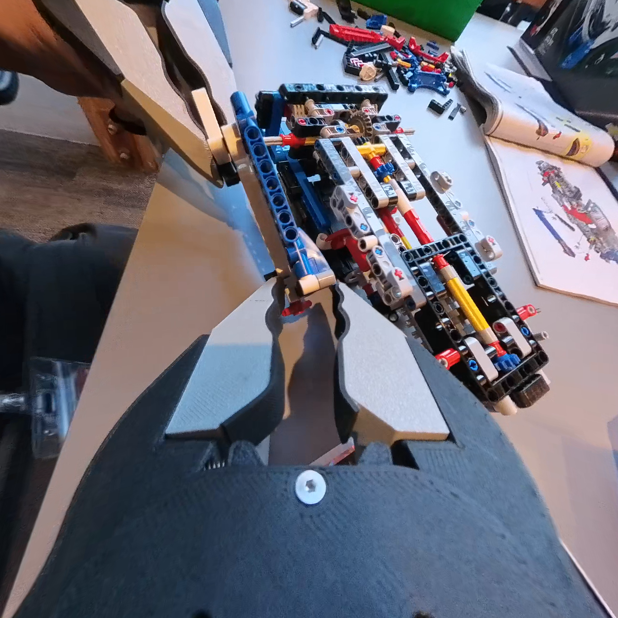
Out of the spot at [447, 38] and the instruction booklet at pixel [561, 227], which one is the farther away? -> the spot at [447, 38]
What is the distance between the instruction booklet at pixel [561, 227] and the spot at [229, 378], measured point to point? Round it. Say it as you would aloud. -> forty-one centimetres
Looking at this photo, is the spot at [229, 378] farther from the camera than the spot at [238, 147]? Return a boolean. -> false
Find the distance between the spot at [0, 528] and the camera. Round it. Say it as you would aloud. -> sixteen centimetres
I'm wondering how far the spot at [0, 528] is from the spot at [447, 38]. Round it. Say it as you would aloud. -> eighty-eight centimetres
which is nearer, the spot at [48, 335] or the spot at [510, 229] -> the spot at [48, 335]
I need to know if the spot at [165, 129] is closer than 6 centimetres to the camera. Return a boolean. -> false
